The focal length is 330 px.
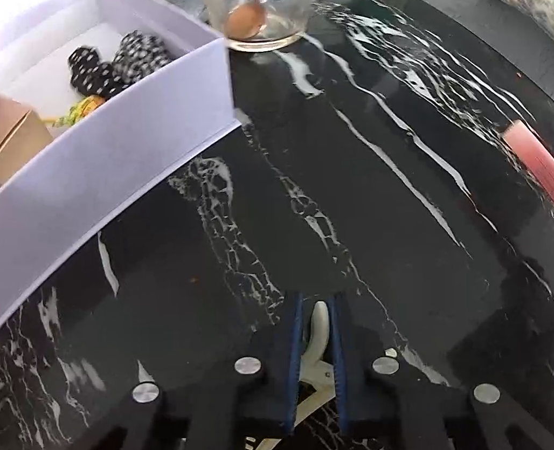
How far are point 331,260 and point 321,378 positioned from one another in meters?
0.051

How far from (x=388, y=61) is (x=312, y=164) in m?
0.117

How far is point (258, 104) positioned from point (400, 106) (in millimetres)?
88

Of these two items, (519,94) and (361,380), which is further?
(519,94)

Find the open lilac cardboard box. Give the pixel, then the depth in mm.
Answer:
(99, 196), 139 mm

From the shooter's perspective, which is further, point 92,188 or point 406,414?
point 92,188

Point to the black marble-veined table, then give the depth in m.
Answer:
[368,201], 0.157 m

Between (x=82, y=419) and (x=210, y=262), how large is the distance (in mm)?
97

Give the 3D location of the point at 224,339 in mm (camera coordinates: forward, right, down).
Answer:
(129, -22, 46)

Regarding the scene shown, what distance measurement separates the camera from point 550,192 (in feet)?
0.404

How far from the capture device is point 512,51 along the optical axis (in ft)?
1.058

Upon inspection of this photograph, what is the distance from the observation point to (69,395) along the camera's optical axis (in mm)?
114

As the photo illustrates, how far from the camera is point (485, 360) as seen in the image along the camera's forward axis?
4.68 inches

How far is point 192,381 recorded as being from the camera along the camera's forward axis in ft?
0.396

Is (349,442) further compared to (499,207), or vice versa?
(499,207)

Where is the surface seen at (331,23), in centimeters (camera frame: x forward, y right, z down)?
(23.6, 4.1, -16.7)

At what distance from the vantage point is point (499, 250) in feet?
0.471

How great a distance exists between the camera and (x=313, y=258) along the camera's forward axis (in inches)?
5.68

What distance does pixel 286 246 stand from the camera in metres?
0.147
